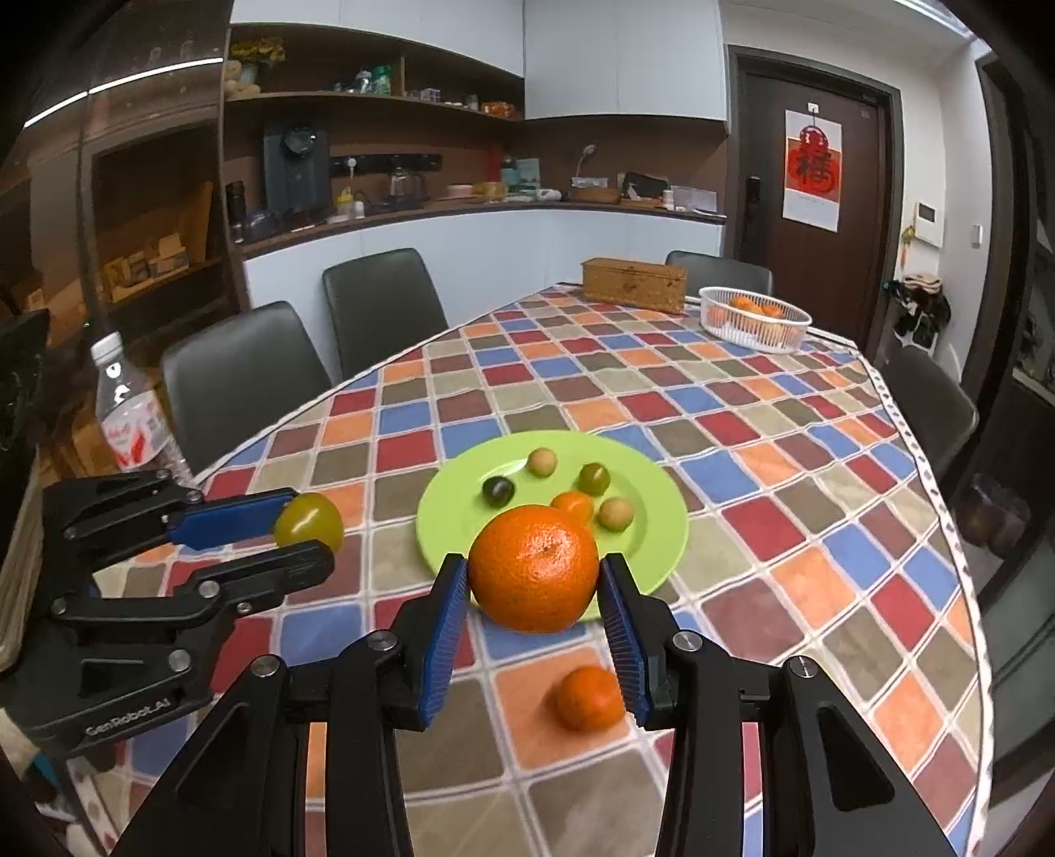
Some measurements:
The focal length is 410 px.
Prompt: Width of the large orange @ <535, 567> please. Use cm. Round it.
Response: The large orange @ <535, 567>: about 4 cm.

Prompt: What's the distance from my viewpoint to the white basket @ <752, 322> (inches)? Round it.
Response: About 27 in from the camera.

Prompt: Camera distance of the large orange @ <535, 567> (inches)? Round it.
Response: Approximately 4 in.

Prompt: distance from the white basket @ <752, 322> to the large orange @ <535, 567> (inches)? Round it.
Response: Roughly 31 in in a straight line.

